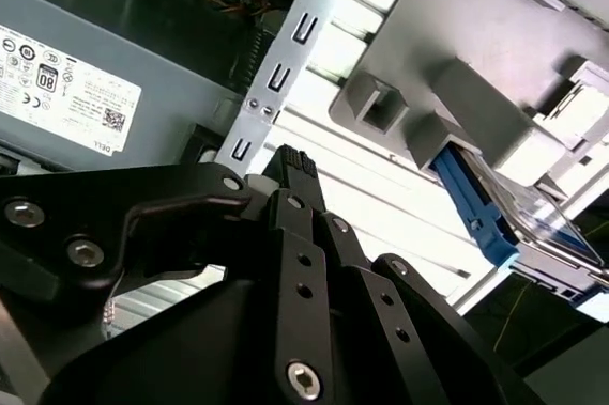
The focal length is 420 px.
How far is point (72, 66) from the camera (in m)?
0.193
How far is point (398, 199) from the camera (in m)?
0.412
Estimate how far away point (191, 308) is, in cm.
7.9
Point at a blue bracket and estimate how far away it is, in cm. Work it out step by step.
Location: (478, 215)
Endpoints: (460, 217), (486, 202)
Span in pixels = √((486 − 460)² + (217 − 202)²) = 30 px
Real span ≈ 1.9 cm
Distance from the camera = focal length × real span / span in pixels = 420 × 1.9 / 30 = 26.6 cm
